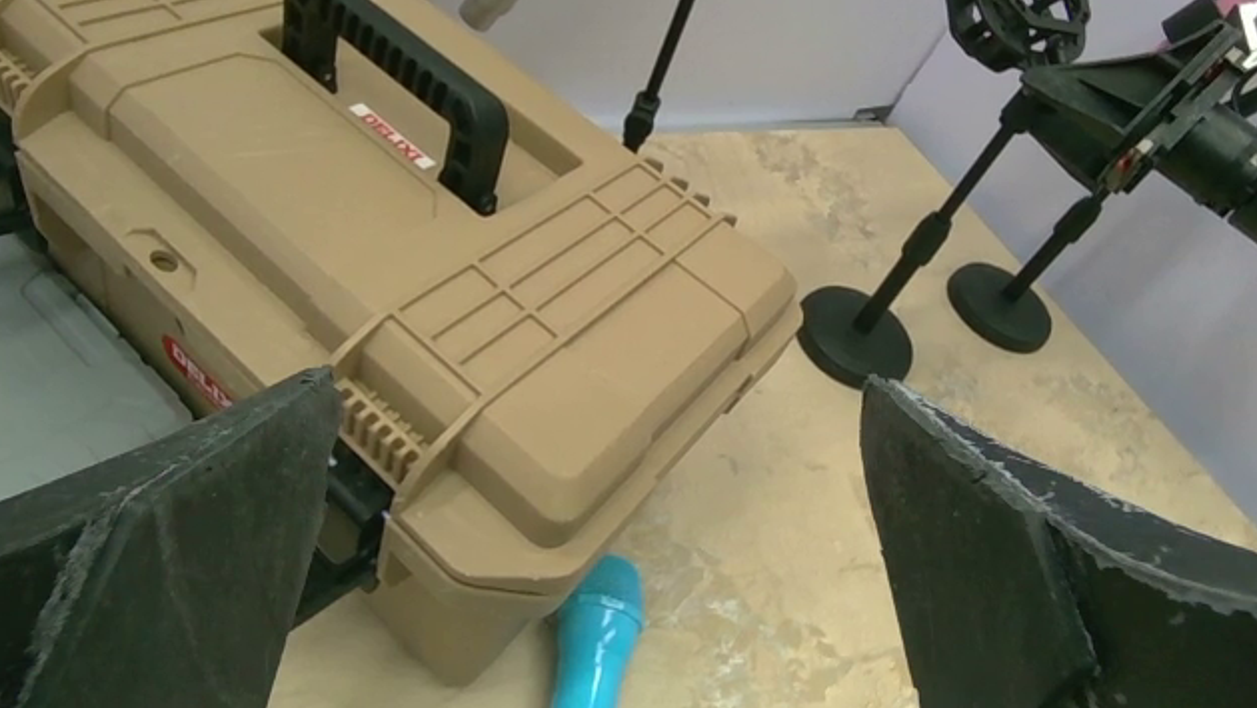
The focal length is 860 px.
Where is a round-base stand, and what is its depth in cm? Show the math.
Location: (1012, 323)
Endpoints: (956, 273), (1044, 345)
Size in pixels = sqrt((1044 - 956)^2 + (345 - 273)^2) = 114 px
Real size: about 10.7 cm
Depth = focal length * real size / size in pixels = 860 * 10.7 / 114 = 80.7 cm
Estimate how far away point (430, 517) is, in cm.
32.6
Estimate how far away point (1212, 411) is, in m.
0.811
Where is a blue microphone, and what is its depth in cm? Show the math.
Location: (600, 619)
Endpoints: (559, 637), (634, 644)
Size in pixels = sqrt((634 - 559)^2 + (644 - 637)^2) = 75 px
Real size: about 4.1 cm
Depth = focal length * real size / size in pixels = 860 * 4.1 / 75 = 47.0 cm
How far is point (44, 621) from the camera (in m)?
0.073
